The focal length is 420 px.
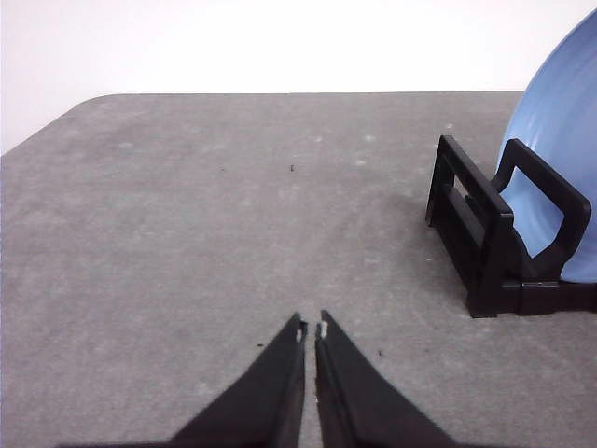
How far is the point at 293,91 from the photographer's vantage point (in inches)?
27.70

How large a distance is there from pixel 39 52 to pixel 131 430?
0.685 m

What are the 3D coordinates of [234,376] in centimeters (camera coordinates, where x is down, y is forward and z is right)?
(8.8, 24.4, -4.4)

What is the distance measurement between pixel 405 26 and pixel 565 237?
0.494 meters

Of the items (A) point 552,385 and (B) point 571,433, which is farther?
(A) point 552,385

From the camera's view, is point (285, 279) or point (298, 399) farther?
point (285, 279)

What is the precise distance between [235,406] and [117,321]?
0.776 ft

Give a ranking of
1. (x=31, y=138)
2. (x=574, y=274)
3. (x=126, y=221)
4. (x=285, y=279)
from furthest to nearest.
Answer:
(x=31, y=138) → (x=126, y=221) → (x=285, y=279) → (x=574, y=274)

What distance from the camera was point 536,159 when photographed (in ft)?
0.977

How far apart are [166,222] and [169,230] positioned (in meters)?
0.014

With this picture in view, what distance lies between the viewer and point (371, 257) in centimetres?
33.5

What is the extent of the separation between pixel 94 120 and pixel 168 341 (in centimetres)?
46.4

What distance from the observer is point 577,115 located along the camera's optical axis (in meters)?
0.331

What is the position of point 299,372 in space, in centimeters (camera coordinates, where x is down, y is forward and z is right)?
(3.5, 9.8, -0.2)

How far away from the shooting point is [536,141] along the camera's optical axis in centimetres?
35.5

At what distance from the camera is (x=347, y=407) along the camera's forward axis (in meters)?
0.077

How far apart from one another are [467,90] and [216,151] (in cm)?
43.6

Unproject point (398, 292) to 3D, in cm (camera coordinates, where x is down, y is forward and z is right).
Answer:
(4.9, 30.1, 6.3)

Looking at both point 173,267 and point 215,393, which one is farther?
point 173,267

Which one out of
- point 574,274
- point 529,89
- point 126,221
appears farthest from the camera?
point 126,221

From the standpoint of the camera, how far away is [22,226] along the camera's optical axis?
0.380 m

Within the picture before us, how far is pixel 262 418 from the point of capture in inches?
2.91

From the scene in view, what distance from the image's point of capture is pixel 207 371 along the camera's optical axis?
248 mm
